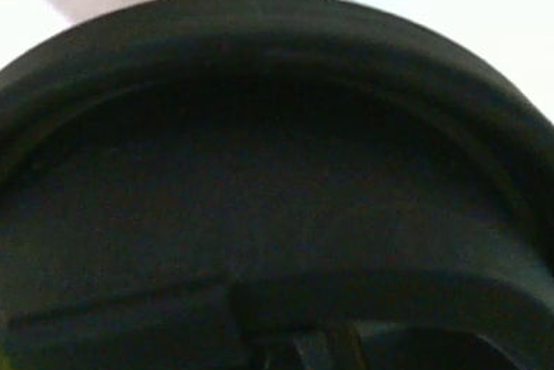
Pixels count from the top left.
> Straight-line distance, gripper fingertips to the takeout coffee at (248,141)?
47 mm
